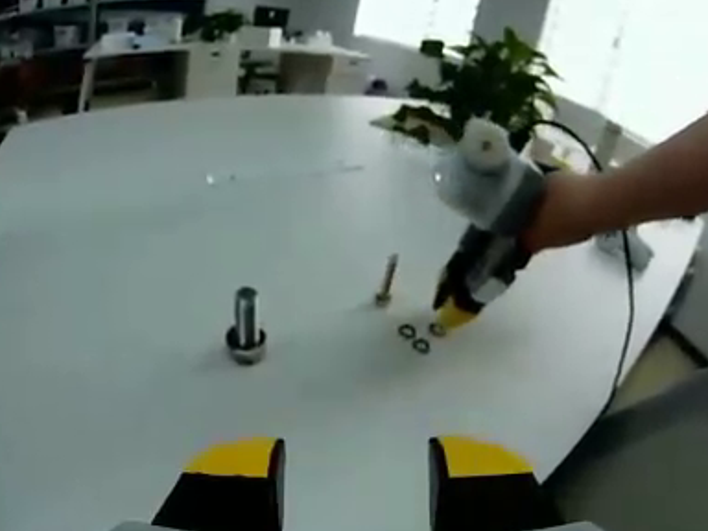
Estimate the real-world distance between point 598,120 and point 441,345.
247.1 cm

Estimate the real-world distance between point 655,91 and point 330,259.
249.5 cm

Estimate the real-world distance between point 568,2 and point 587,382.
278.9 cm

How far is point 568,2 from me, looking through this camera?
194.2 cm

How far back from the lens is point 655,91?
169.5 cm

